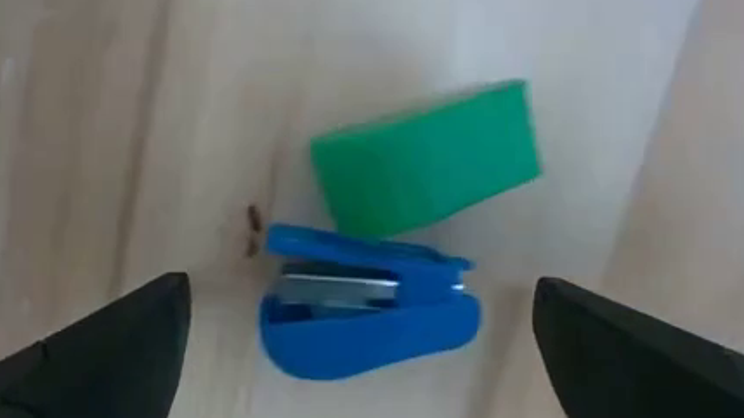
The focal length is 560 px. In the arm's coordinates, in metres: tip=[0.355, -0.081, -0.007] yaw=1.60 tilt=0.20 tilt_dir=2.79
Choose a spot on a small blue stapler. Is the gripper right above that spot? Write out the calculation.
Small blue stapler: at (366, 313)
Going straight down, the gripper lands at: (366, 298)
Offset right in the picture: about -0.002 m
Offset up in the picture: about 0.001 m
Picture right, in the arm's axes = (cos(yaw), sin(yaw)) = (cos(1.60), sin(1.60)) = (-0.029, 1.000)
Picture up, in the arm's axes = (-sin(yaw), cos(yaw)) = (-1.000, -0.029)
Move = offset right * picture right + offset up * picture up = -0.002 * (-0.029, 1.000) + 0.001 * (-1.000, -0.029) = (-0.001, -0.002) m
New position = tip + move = (0.355, -0.081) + (-0.001, -0.002) = (0.354, -0.083) m
Length of the move = sqrt((-0.001)^2 + (-0.002)^2) = 0.002 m
Lined up (within 0.02 m)? 0.002 < 0.02, so yes
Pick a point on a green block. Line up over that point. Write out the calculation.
Green block: at (425, 162)
Going straight down, the gripper lands at: (366, 298)
Offset right in the picture: about 0.008 m
Offset up in the picture: about 0.028 m
Picture right, in the arm's axes = (cos(yaw), sin(yaw)) = (cos(1.60), sin(1.60)) = (-0.029, 1.000)
Picture up, in the arm's axes = (-sin(yaw), cos(yaw)) = (-1.000, -0.029)
Move = offset right * picture right + offset up * picture up = 0.008 * (-0.029, 1.000) + 0.028 * (-1.000, -0.029) = (-0.028, 0.007) m
New position = tip + move = (0.355, -0.081) + (-0.028, 0.007) = (0.327, -0.074) m
Length of the move = sqrt((-0.028)^2 + 0.007^2) = 0.029 m
Already lined up (within 0.02 m)? 0.029 >= 0.02, so no
